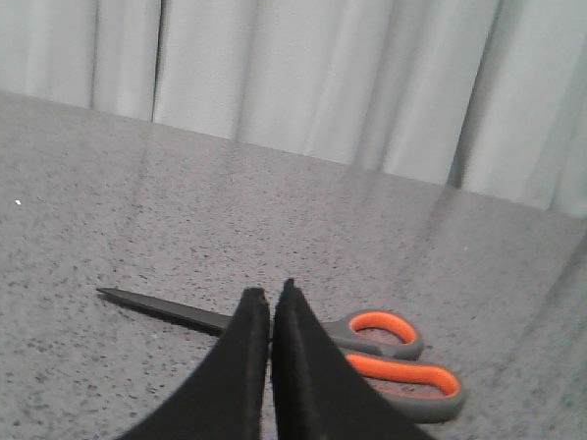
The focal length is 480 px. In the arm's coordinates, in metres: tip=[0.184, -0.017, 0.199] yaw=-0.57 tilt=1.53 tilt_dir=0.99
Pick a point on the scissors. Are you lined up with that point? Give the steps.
Scissors: pixel (351, 346)
Spot straight below the gripper: below the image
Gap right in the image ≈ 0.072 m
Gap up in the image ≈ 0.115 m
Image right, in the arm's axes = (cos(yaw), sin(yaw)) = (cos(-0.57), sin(-0.57)) = (0.842, -0.540)
Image up, in the arm's axes = (-sin(yaw), cos(yaw)) = (0.540, 0.842)
Move = gap right · image right + gap up · image up = 0.072 · (0.842, -0.540) + 0.115 · (0.540, 0.842) = (0.123, 0.058) m
Target = tip + move = (0.184, -0.017) + (0.123, 0.058) = (0.307, 0.041) m
Length of the move = √(0.123² + 0.058²) = 0.136 m
Lined up (within 0.02 m)? 0.136 ≥ 0.02, so no
